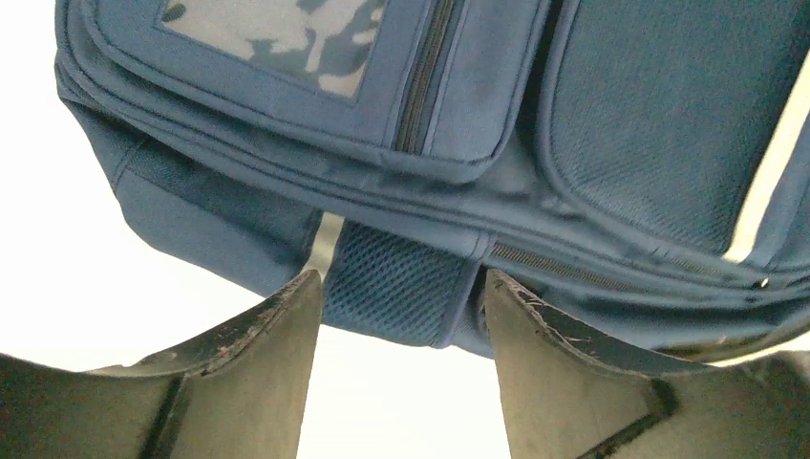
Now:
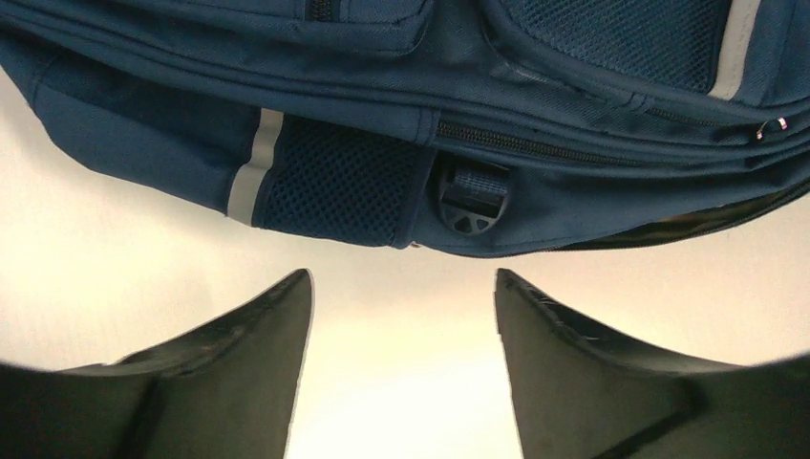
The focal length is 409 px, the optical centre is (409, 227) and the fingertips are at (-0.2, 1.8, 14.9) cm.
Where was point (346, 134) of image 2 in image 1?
[401, 242]
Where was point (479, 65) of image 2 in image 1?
[530, 196]
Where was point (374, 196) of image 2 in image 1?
[422, 303]
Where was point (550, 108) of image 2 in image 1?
[591, 241]
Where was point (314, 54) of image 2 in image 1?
[389, 173]
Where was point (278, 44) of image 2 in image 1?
[358, 163]
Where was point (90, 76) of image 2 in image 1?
[169, 165]
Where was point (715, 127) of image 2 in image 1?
[727, 273]
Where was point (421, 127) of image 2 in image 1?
[478, 246]
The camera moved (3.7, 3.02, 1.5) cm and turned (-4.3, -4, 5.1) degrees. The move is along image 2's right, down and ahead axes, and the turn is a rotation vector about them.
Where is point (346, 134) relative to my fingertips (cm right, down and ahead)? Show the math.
In image 1: (401, 242)
Lens distortion: small
With the camera's turn undone = (401, 242) rotated by (4.3, 4, -5.1) degrees = (430, 211)
Disparity in x = 430 - 346 = 84 px
Pixels from centre = 430 - 409 = 21 px
Depth = (focal length * move right - pixels from centre * move ahead) / disparity = (409 * 3.7 - 21 * 1.5) / 84 = (1513.3 - 31.5) / 84 = 1481.8 / 84 = 17.6 cm
Right of the camera = (x - centre x) * depth / focal length = (346 - 409) * 17.6 / 409 = -2.7 cm
Down from the camera = (y - centre y) * depth / focal length = (134 - 227) * 17.6 / 409 = -4.0 cm
Offset = (right, down, depth) - fingertips = (-2.7, -4.0, 17.6) - (-0.2, 1.8, 14.9) = (-2.5, -5.8, 2.7) cm
Between the fingers? no
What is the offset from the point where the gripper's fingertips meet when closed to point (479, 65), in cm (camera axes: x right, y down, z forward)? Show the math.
In image 1: (530, 196)
Lens distortion: small
With the camera's turn undone = (530, 196) rotated by (4.3, 4, -5.1) degrees = (558, 151)
Disparity in y = 151 - 65 = 86 px
Pixels from centre = 151 - 227 = -76 px
Depth = (focal length * move down - pixels from centre * move ahead) / disparity = (409 * 3.02 - (-76) * 1.5) / 86 = (1235.18 - (-114)) / 86 = 1349.18 / 86 = 15.7 cm
Right of the camera = (x - centre x) * depth / focal length = (479 - 409) * 15.7 / 409 = 2.7 cm
Down from the camera = (y - centre y) * depth / focal length = (65 - 227) * 15.7 / 409 = -6.2 cm
Offset = (right, down, depth) - fingertips = (2.7, -6.2, 15.7) - (-0.2, 1.8, 14.9) = (2.9, -8.0, 0.8) cm
Between the fingers? no
